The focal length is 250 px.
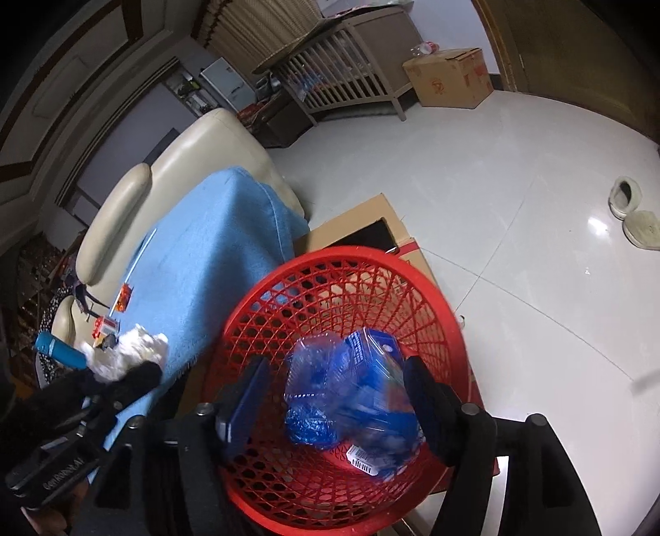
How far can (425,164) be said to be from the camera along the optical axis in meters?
1.088

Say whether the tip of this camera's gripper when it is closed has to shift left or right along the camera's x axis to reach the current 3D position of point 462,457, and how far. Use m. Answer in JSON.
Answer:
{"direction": "right", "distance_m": 0.035}

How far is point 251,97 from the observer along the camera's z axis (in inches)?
129.29

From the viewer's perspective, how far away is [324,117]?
225.4cm

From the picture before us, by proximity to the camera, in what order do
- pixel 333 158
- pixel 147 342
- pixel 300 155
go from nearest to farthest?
pixel 147 342
pixel 333 158
pixel 300 155

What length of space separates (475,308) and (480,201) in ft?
1.478

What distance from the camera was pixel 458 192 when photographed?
89.4 cm

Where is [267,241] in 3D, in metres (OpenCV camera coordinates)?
(-0.091, -0.065, 0.335)

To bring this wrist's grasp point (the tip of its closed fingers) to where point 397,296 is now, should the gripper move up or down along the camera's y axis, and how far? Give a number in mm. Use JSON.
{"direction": "up", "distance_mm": 31}

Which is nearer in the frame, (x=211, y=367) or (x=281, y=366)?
(x=211, y=367)

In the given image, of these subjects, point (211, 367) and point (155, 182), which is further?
point (155, 182)

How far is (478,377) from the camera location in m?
0.563

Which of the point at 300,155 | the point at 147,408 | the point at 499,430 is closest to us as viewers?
the point at 499,430

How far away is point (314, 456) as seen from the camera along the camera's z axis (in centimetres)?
24.2

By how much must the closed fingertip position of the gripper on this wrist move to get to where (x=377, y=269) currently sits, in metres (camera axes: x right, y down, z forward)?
(0.034, -0.053, 0.072)

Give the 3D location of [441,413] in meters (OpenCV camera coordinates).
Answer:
(0.037, 0.043, 0.074)

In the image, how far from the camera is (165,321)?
246 millimetres

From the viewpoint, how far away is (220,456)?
63mm

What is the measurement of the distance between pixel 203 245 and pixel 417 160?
120.2 cm

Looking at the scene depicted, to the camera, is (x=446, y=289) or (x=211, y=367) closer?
(x=211, y=367)

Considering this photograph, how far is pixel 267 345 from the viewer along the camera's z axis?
0.260 metres

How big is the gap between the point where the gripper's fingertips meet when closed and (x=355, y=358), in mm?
117

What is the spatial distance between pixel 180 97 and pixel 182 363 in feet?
16.420

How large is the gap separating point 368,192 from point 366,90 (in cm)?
96.2

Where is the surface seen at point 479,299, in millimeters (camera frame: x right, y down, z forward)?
(431, 30, 660)

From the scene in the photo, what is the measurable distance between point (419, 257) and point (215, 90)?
15.572ft

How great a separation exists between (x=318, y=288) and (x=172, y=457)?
203 millimetres
